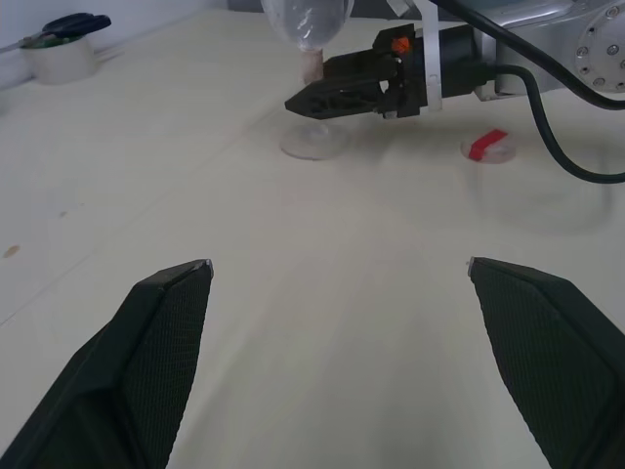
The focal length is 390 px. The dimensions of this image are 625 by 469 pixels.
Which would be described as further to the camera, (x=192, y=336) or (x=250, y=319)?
(x=250, y=319)

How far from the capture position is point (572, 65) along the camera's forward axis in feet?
0.797

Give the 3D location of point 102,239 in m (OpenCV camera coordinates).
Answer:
(-0.152, 0.003, 0.275)

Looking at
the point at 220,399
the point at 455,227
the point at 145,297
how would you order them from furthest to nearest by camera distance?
the point at 455,227, the point at 220,399, the point at 145,297

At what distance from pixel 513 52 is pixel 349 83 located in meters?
0.107

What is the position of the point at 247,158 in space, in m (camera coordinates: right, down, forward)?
(-0.061, -0.069, 0.348)

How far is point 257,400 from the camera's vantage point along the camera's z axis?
18.1 centimetres

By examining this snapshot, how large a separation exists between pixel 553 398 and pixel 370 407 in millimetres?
117

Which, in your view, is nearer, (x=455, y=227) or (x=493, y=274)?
(x=493, y=274)

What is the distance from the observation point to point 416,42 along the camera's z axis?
263 millimetres

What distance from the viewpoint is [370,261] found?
0.244m

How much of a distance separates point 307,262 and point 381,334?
0.069m

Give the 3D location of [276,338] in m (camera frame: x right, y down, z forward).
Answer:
(-0.020, 0.055, 0.205)

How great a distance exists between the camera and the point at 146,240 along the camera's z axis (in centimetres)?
27.2

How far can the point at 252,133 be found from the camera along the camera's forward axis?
383 millimetres

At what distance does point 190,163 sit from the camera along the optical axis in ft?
1.137

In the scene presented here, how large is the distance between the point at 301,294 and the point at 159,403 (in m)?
0.159

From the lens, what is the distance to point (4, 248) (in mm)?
272

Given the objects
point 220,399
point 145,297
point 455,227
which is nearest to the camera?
point 145,297

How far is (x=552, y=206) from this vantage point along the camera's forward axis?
0.271m

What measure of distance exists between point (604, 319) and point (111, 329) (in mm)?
86

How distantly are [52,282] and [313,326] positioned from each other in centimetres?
17.4

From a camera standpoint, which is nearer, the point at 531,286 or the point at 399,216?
the point at 531,286
